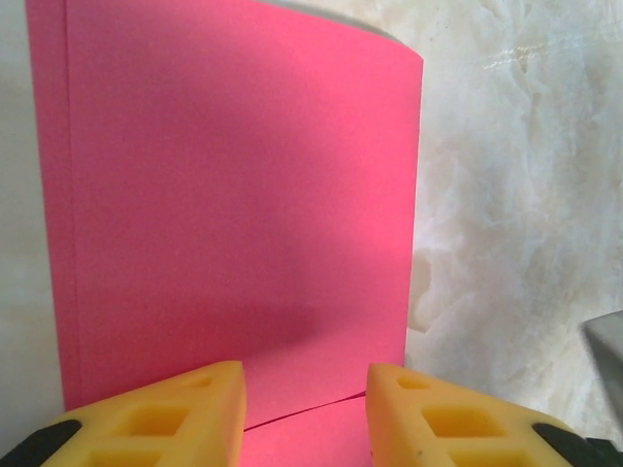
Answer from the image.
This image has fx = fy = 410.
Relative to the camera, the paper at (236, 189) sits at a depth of 0.087m.
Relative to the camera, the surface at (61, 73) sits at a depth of 0.064m.
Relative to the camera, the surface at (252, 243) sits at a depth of 0.091m.
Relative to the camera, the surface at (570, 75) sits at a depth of 0.191m.
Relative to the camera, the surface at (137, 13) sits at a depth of 0.070m.
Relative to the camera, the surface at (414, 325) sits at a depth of 0.137m.
